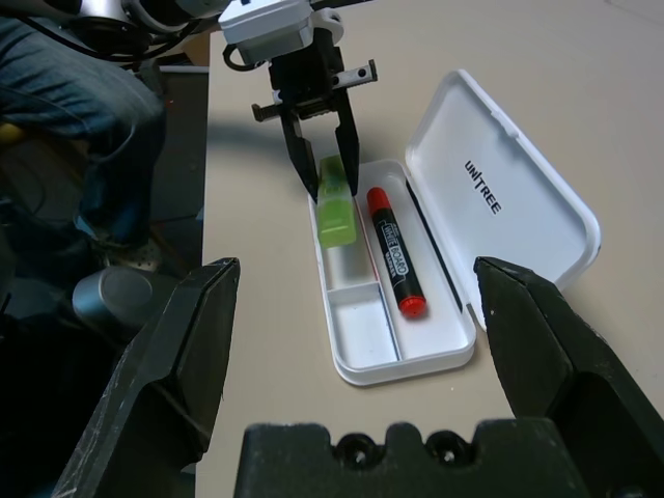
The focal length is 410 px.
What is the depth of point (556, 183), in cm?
20.9
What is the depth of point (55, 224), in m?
0.875
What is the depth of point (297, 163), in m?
0.309
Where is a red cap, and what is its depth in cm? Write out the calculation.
Position in the image: (411, 306)
Edge pixels: (399, 307), (425, 307)
Apparent size = 425 − 399 = 26 px
True size ≈ 1.6 cm
Depth = focal length × true size ÷ apparent size = 410 × 1.6 ÷ 26 = 25.2 cm
